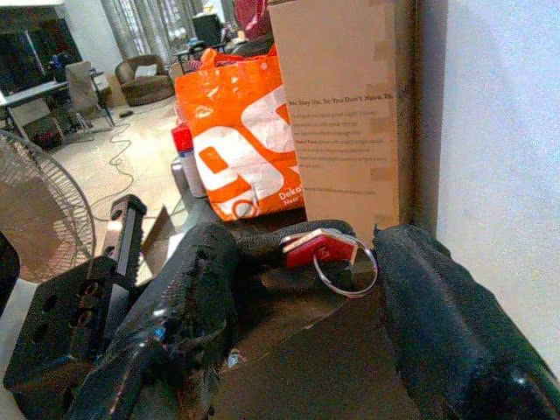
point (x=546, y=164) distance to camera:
28 centimeters
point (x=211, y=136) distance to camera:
70 centimeters
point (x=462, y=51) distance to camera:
40 centimeters
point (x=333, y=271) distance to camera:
10 centimeters
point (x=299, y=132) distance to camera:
55 centimeters
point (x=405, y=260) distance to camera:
8 centimeters
